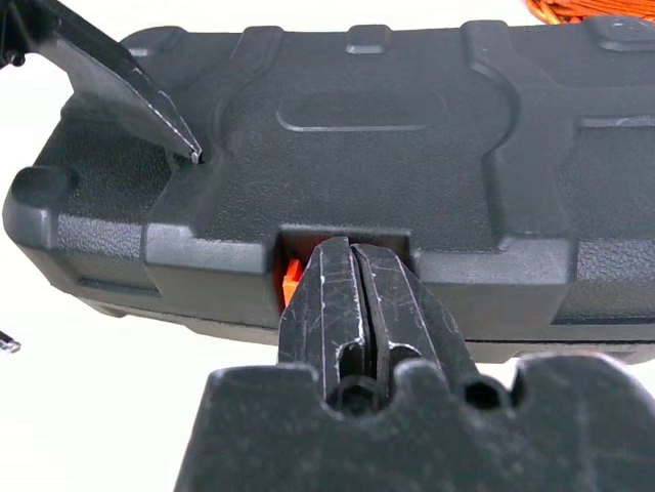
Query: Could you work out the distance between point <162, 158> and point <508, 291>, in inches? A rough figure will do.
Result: Around 5 inches
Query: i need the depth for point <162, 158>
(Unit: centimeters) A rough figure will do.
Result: Around 14 centimeters
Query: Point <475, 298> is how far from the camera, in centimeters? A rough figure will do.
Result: Around 11 centimeters
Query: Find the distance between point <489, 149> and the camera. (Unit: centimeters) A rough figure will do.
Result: Around 12 centimeters
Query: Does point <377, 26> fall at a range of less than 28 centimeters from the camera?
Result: Yes
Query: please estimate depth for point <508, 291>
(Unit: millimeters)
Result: Around 103 millimeters
